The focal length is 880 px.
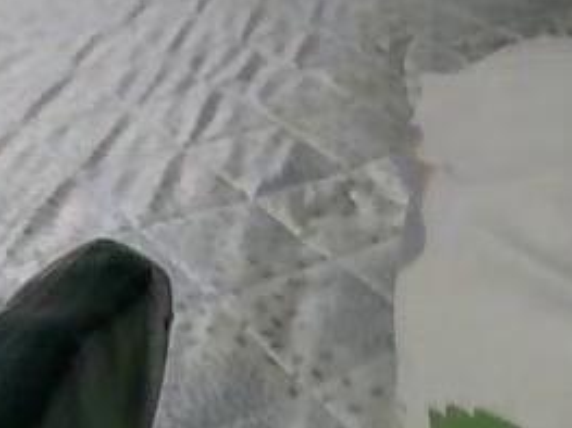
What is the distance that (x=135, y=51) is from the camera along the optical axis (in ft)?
3.132

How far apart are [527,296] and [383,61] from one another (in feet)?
2.025

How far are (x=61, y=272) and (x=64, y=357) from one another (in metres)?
0.017

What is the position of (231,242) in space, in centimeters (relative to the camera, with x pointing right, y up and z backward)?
(-3.9, -2.1, -65.9)

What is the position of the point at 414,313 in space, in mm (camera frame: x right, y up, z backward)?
(65, -51, -444)

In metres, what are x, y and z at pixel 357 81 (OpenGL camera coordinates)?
(0.075, 0.136, -0.915)

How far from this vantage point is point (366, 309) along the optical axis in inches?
23.48

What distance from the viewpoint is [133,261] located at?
96 millimetres

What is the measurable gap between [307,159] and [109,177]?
0.541 feet

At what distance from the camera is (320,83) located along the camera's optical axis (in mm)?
906

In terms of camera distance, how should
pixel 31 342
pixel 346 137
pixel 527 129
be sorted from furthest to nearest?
1. pixel 346 137
2. pixel 527 129
3. pixel 31 342

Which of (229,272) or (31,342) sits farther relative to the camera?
(229,272)

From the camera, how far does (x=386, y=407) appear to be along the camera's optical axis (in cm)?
51.8

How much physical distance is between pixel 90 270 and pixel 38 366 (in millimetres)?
19

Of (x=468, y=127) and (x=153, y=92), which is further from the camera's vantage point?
(x=153, y=92)

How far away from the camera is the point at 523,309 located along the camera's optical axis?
376 mm

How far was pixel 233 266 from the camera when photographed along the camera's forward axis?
2.073 feet

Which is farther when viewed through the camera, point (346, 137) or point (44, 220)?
point (346, 137)

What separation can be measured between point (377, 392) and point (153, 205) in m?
0.255

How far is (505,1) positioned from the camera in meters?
1.147

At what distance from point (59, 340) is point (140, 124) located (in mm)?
746

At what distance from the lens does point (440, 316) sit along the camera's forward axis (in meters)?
0.415

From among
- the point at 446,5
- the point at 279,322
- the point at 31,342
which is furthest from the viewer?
the point at 446,5
